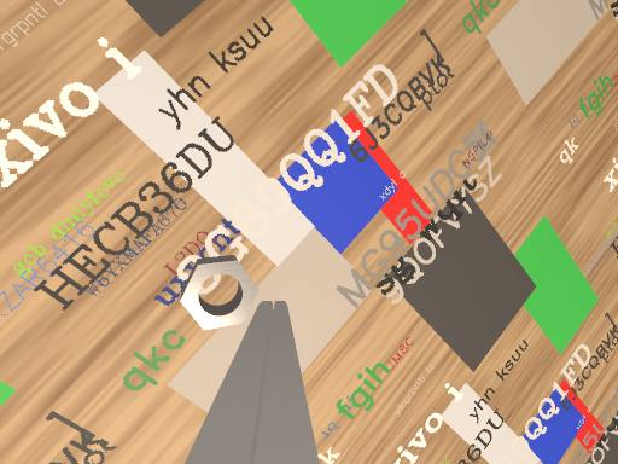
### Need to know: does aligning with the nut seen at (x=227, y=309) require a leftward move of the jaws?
Yes

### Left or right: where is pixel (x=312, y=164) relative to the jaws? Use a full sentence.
With the gripper as reference, pixel (x=312, y=164) sits to the right.

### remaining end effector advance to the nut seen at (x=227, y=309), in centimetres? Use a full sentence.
The remaining forward travel before the fingers are even with the nut seen at (x=227, y=309) is 2.2 cm.

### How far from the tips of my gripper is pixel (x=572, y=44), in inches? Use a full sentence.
Measured at the fingertips, my distance to pixel (x=572, y=44) is 9.3 in.

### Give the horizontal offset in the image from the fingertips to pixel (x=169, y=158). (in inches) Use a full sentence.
The horizontal offset in the image from the tool tip to pixel (x=169, y=158) is 1.7 in left.

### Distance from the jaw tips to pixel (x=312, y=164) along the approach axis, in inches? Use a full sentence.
Projected onto the approach axis, the distance from the fingertips to pixel (x=312, y=164) comes to 2.8 in.

